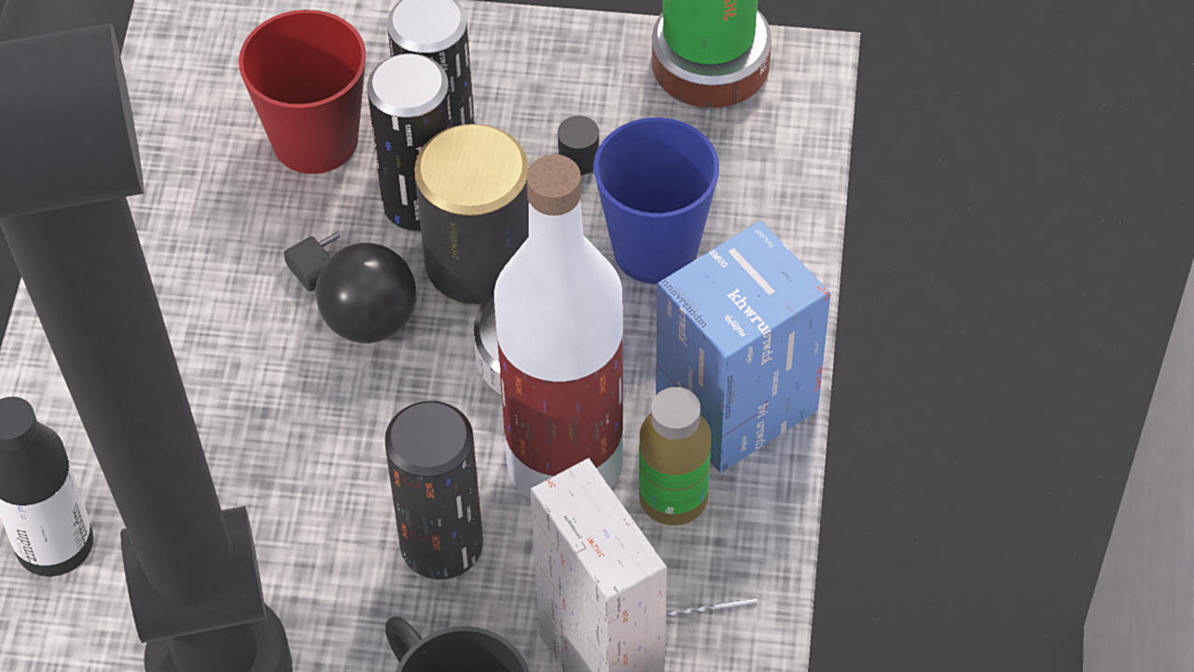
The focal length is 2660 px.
What's the z-distance of the ball located at (366, 292) from the camera? In m, please. Looks like 1.73 meters.
Looking at this photo, is the cup located at (306, 74) farther from the camera than point (230, 666)? (yes/no) yes
Does point (646, 4) or the box located at (743, 341) sit farther from the camera? Point (646, 4) is more distant.
How far from the camera would you say the can located at (405, 127) is? In m, please. Maybe 1.73 meters.
What's the depth to point (597, 479)? In m, please. Point (597, 479) sits about 1.51 meters away.
What depth does the camera see point (455, 502) at? In m, please. It's roughly 1.61 meters from the lens.
Based on this photo, what's the distance between the box located at (743, 341) and the can located at (405, 127)? In m, please. 0.28 meters
